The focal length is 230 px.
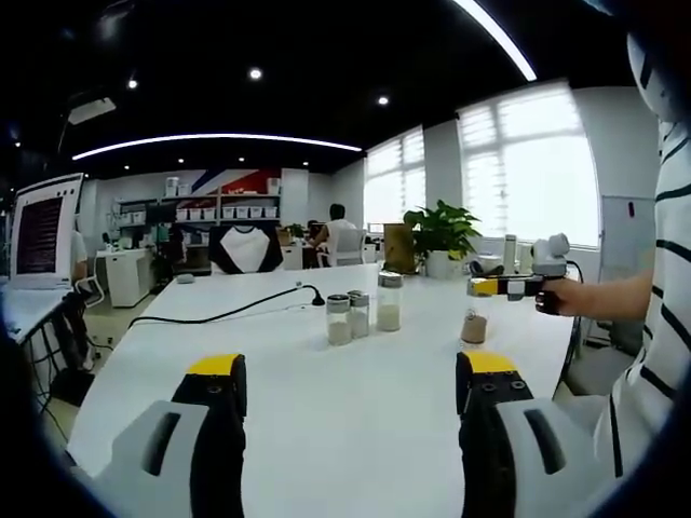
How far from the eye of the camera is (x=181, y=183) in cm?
382.5

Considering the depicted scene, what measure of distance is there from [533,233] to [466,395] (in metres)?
2.475

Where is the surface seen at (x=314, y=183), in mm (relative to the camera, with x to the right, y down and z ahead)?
(-967, -1806, 5447)

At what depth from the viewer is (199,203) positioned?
4.125 meters

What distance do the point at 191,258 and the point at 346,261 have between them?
3.539m

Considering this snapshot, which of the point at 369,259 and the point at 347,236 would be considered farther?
the point at 369,259

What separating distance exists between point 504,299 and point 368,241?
3.063 m

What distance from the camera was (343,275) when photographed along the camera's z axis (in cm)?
107.2

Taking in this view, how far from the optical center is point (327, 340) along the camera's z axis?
41.7cm

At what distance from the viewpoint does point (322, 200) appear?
18.424 feet

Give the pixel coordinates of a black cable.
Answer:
(216, 317)

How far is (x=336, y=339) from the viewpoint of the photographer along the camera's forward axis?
40.1 cm

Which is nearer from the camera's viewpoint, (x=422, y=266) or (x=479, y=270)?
(x=479, y=270)

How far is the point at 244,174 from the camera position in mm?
4719

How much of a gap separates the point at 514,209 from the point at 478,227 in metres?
0.514

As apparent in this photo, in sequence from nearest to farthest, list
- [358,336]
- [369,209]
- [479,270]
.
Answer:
[358,336]
[479,270]
[369,209]

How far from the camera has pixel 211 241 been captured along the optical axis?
108.3 cm

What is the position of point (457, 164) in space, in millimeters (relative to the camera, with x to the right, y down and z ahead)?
(1327, -1164, 2507)
